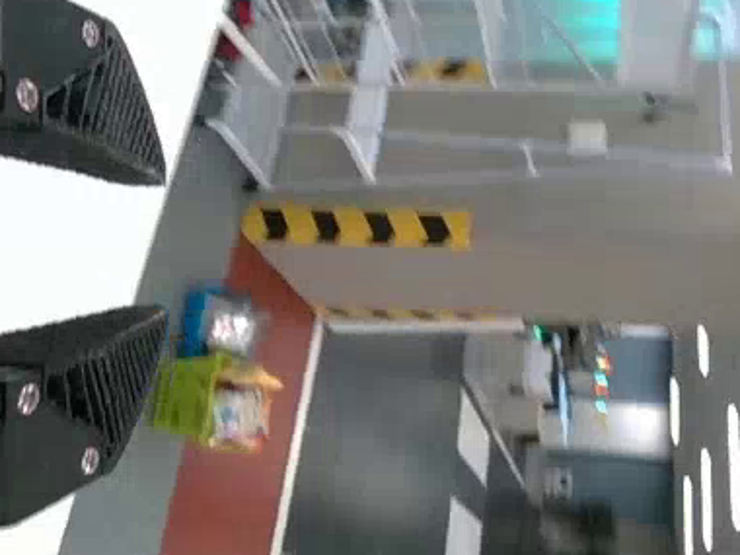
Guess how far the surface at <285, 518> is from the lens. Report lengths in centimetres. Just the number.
320.4
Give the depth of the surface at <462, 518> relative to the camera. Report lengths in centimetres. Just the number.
710.2
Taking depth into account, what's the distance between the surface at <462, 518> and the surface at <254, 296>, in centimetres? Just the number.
495.0
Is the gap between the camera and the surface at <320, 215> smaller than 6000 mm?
yep
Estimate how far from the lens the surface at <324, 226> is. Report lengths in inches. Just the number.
103.7
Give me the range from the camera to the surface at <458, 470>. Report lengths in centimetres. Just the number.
681.7
